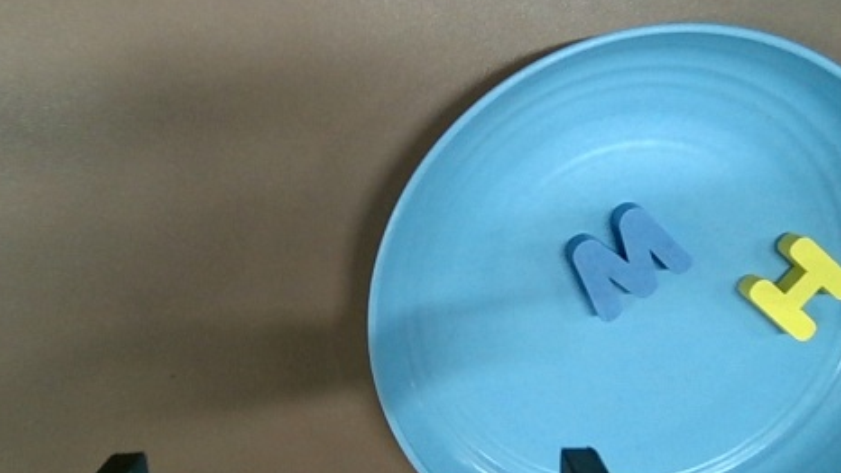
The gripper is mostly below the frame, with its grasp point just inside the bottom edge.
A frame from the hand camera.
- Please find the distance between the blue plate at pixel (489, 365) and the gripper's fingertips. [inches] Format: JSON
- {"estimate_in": 4.1}
